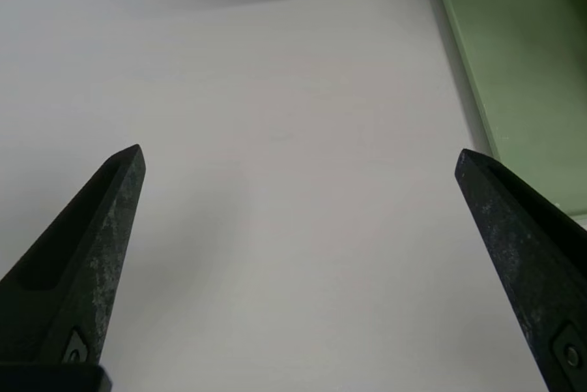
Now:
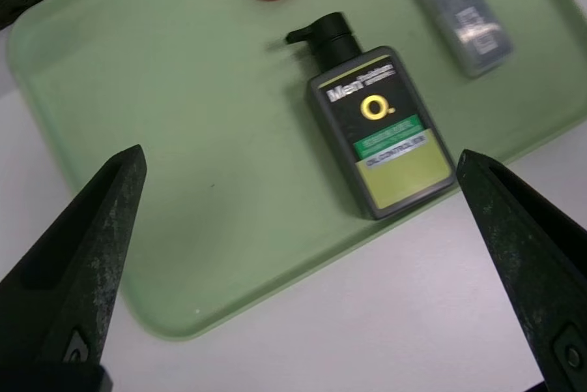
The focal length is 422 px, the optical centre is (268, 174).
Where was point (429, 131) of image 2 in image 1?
out of view
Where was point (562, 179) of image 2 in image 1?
out of view
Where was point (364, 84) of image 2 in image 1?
out of view
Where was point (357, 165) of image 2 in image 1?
out of view
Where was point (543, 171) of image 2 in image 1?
out of view
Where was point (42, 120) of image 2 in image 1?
[440, 7]
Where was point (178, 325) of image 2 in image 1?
hidden
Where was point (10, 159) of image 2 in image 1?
[400, 28]
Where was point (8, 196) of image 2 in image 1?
[391, 54]
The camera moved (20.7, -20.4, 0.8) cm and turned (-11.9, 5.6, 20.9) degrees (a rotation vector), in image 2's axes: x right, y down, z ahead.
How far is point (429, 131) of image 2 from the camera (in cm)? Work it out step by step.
Match in image 1: out of view, so can't triangulate
Estimated depth ≈ 26.7 cm
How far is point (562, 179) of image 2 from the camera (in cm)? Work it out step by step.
Match in image 1: out of view, so can't triangulate
Estimated depth ≈ 29.8 cm
